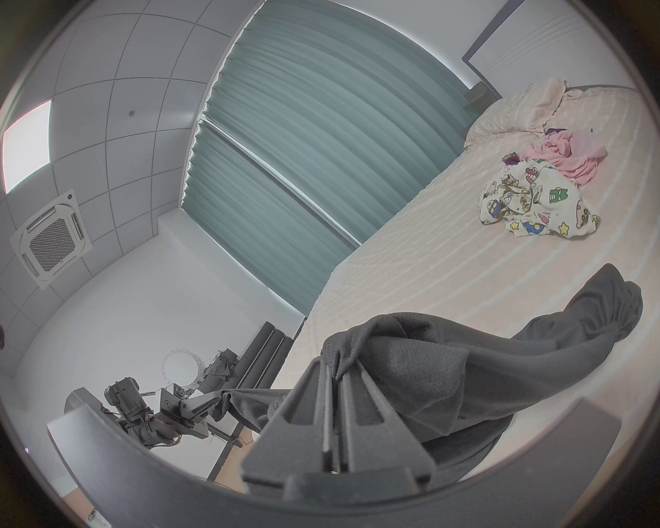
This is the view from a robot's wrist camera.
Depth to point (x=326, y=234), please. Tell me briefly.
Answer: Looks like 197 cm.
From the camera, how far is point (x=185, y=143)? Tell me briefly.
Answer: Around 166 cm.
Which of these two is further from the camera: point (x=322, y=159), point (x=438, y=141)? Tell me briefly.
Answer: point (x=322, y=159)
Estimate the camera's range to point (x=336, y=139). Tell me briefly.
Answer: Estimated at 140 cm.
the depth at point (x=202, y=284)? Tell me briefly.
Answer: Looks like 222 cm.
